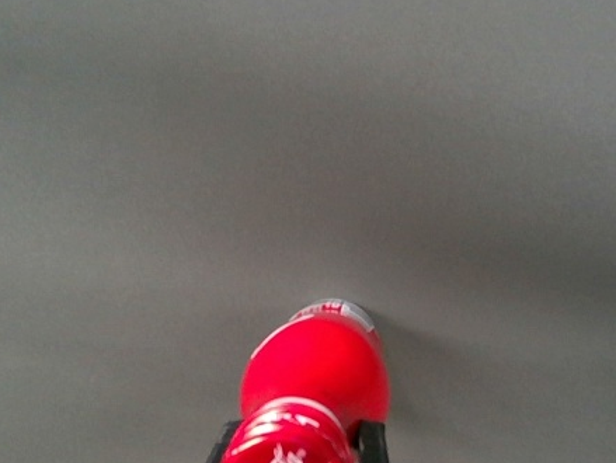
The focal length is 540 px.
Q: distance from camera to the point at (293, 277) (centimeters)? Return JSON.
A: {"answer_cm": 29.7}
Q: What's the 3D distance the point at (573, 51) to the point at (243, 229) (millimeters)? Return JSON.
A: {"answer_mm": 203}
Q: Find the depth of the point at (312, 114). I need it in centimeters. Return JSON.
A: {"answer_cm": 30.1}
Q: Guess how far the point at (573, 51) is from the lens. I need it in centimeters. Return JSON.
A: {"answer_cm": 29.1}
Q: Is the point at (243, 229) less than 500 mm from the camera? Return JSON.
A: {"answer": true}
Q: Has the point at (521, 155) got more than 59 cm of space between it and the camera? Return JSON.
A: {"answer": false}
